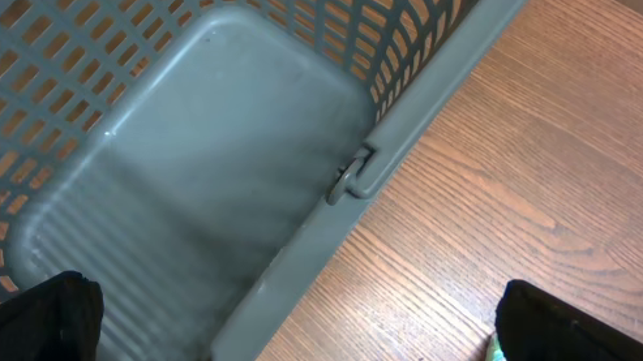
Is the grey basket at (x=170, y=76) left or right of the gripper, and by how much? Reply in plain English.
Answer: With respect to the gripper tips, the lateral displacement of the grey basket at (x=170, y=76) is 0.134 m to the left.
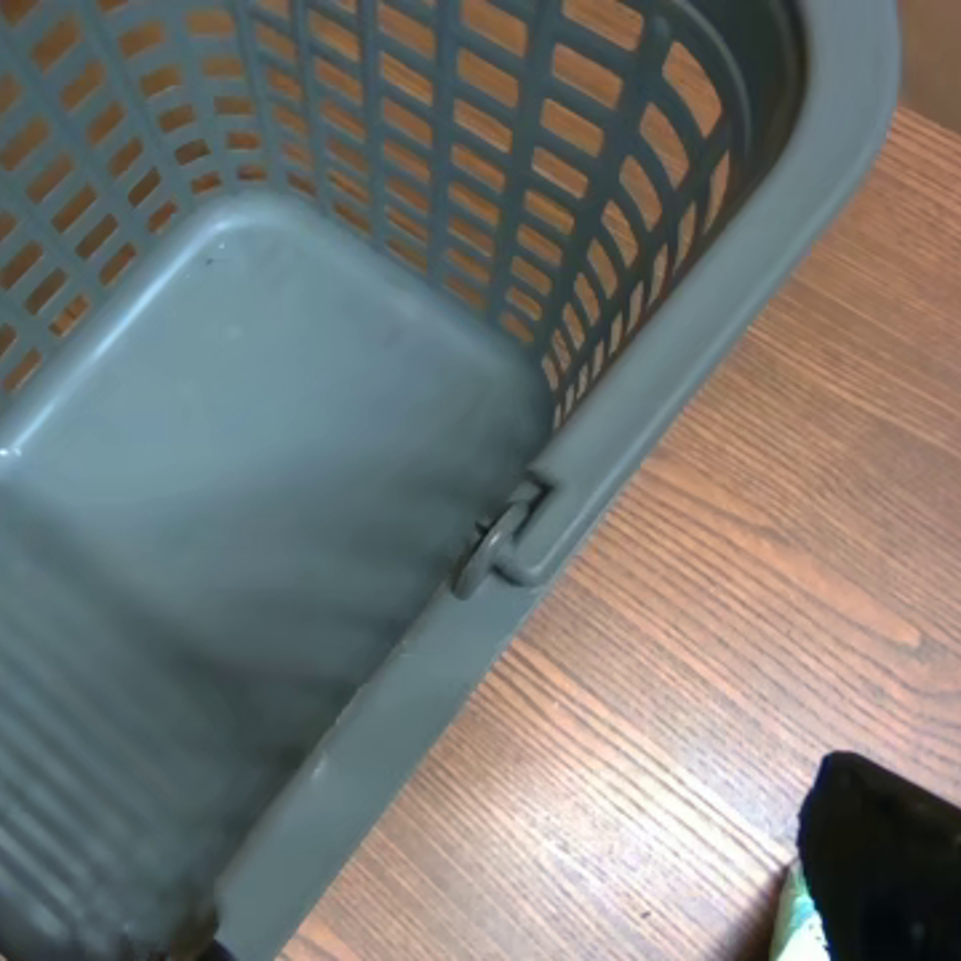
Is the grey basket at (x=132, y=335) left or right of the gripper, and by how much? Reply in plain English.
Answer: With respect to the gripper tips, the lateral displacement of the grey basket at (x=132, y=335) is 0.133 m to the left.
